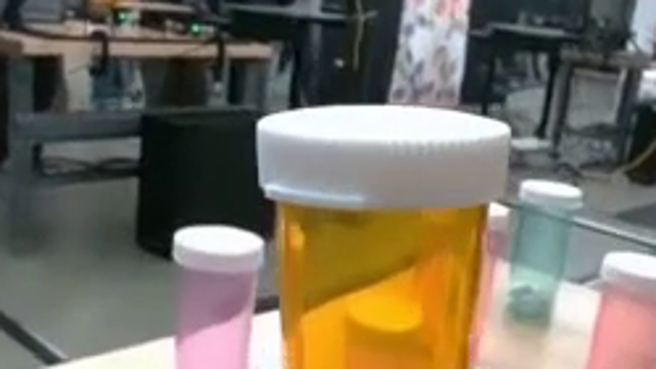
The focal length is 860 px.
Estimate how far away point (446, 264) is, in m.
0.090
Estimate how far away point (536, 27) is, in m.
5.244
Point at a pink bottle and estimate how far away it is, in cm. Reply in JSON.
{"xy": [644, 283], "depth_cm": 27.2}
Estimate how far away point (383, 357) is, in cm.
9.1
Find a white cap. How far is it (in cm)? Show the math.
Position in the image: (349, 156)
Edge pixels: (259, 158), (507, 158)
Size in the image = 507 - 259 = 248 px
Physical size ~ 2.6 cm
Depth = focal length * physical size / size in the image = 860 * 2.6 / 248 = 9.0 cm
